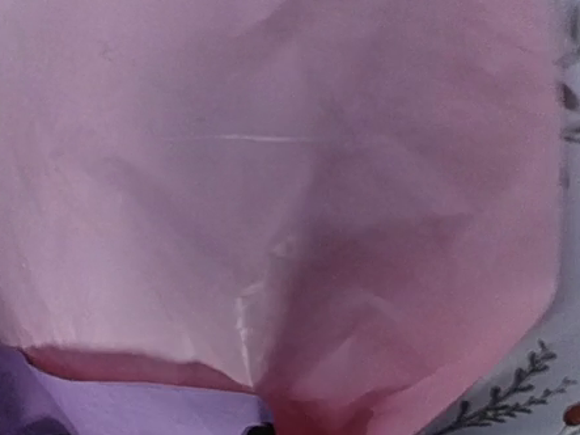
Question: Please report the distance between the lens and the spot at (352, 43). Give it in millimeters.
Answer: around 64 millimeters

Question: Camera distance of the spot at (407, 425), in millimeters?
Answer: around 85 millimeters

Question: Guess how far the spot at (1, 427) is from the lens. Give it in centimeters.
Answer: around 17.6 centimeters

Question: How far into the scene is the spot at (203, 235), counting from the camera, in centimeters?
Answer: around 8.9 centimeters

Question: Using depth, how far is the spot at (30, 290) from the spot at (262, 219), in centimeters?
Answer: around 10.4 centimeters

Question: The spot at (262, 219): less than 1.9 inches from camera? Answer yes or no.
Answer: no

